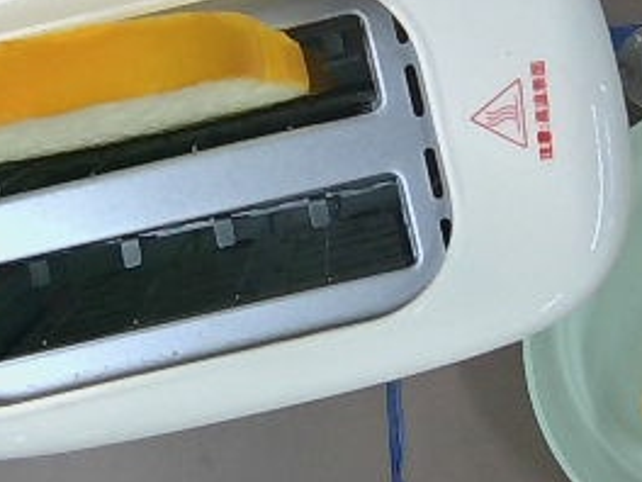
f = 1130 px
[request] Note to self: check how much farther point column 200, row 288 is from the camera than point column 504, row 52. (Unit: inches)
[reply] 1.8
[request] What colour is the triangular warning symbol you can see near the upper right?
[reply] It is red.
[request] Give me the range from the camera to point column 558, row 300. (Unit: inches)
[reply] 11.6
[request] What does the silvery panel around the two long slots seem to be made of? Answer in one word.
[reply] Metal
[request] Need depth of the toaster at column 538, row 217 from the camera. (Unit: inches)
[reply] 11.3
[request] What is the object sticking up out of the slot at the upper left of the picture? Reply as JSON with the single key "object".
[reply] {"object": "slice of bread"}
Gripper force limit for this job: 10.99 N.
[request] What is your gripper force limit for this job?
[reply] 10.99 N
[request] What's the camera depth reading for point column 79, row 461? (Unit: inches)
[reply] 18.9
